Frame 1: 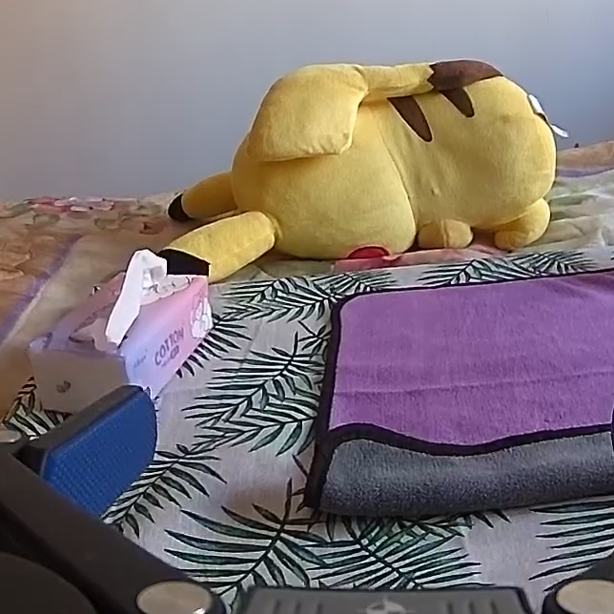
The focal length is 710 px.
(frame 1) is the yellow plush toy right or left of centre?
Right
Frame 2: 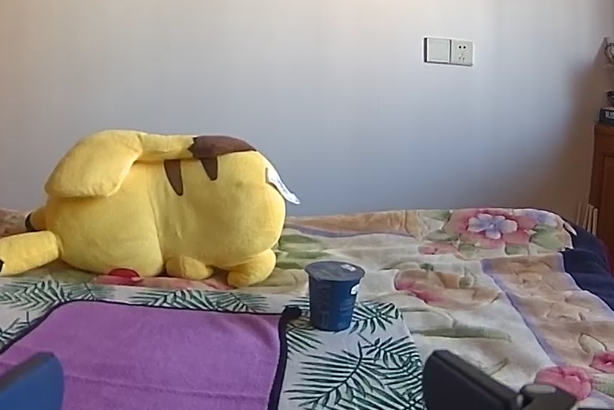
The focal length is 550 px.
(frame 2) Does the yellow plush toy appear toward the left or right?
Left
